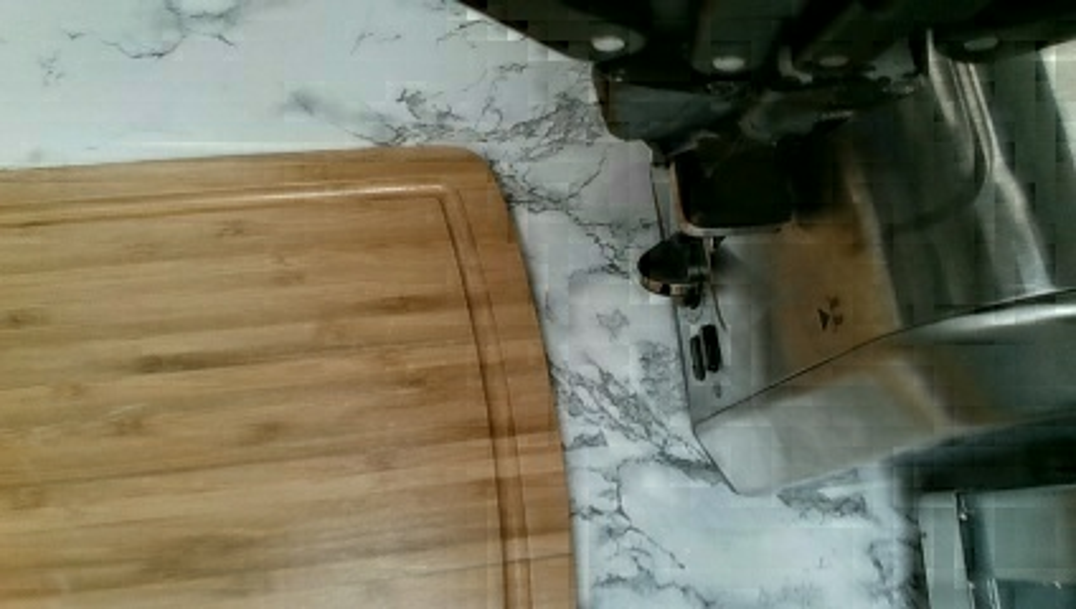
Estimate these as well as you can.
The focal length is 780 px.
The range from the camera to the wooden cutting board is 29.4 cm.
